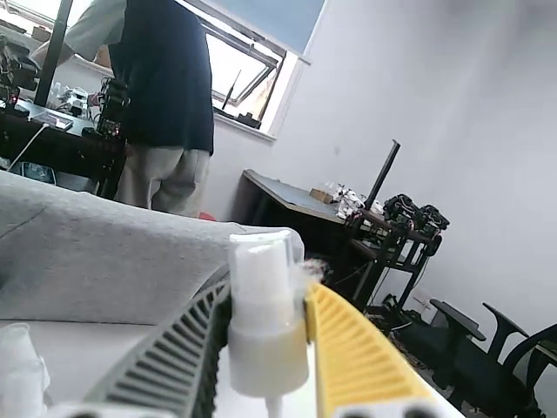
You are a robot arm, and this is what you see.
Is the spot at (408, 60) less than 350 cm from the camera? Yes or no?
Yes
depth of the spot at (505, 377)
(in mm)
1524
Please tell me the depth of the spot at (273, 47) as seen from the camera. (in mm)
2170
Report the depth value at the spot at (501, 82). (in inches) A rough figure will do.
101
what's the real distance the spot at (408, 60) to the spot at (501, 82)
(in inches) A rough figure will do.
25
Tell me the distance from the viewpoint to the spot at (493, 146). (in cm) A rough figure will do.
253
